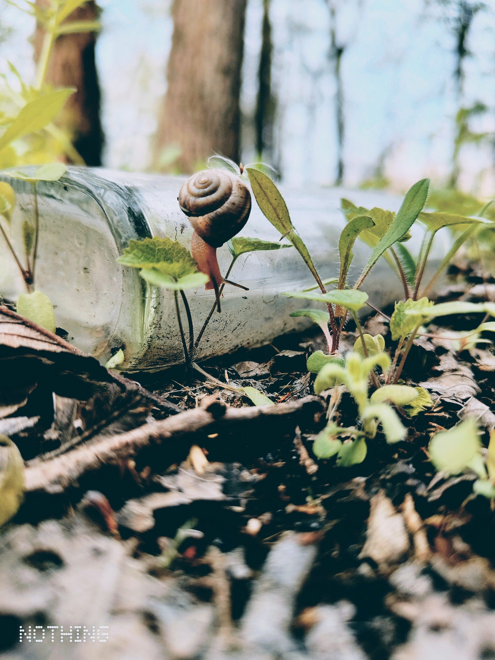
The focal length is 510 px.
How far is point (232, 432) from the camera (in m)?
0.138
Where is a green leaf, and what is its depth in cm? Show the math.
Position in the image: (399, 224)
Edges: (356, 287), (428, 179)
Size in pixels = sqrt((428 - 356)^2 + (287 - 179)^2) = 130 px
Physical size: about 3.8 cm
Depth = focal length * physical size / size in pixels = 510 * 3.8 / 130 = 14.9 cm
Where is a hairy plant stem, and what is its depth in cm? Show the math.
Position in the image: (212, 311)
Edges: (191, 358), (236, 257)
Size in pixels = sqrt((236 - 191)^2 + (358 - 257)^2) = 111 px
Physical size: about 3.8 cm
Depth = focal length * physical size / size in pixels = 510 * 3.8 / 111 = 17.5 cm
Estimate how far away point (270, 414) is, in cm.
14.1
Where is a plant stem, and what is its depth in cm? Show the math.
Position in the image: (35, 230)
Edges: (33, 284), (36, 183)
Size in pixels = sqrt((36 - 33)^2 + (284 - 183)^2) = 101 px
Physical size: about 3.7 cm
Depth = focal length * physical size / size in pixels = 510 * 3.7 / 101 = 18.7 cm
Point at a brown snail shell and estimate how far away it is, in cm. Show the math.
Position in the image: (216, 204)
Edges: (202, 171), (228, 239)
Size in pixels = sqrt((228 - 202)^2 + (239 - 171)^2) = 73 px
Physical size: about 2.2 cm
Depth = focal length * physical size / size in pixels = 510 * 2.2 / 73 = 15.4 cm
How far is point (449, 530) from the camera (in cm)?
11.4
